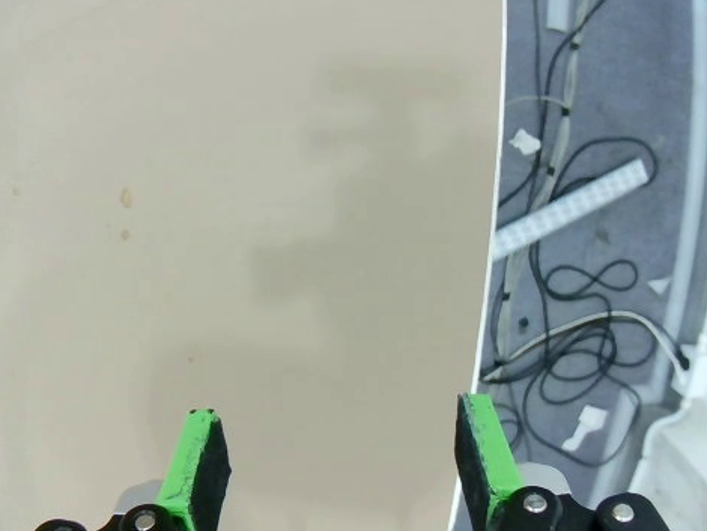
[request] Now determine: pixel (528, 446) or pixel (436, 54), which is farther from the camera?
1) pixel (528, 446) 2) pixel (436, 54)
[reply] 1) pixel (528, 446)
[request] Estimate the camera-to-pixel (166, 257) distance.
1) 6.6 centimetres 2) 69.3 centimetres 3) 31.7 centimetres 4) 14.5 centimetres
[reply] 3) 31.7 centimetres
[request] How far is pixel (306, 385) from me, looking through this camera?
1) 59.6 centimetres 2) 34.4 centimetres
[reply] 2) 34.4 centimetres
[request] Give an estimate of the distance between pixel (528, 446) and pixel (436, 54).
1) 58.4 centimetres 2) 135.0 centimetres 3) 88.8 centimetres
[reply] 2) 135.0 centimetres
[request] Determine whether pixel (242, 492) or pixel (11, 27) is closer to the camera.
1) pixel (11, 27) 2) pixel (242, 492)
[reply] 1) pixel (11, 27)
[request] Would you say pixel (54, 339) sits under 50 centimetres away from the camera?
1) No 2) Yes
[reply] 2) Yes
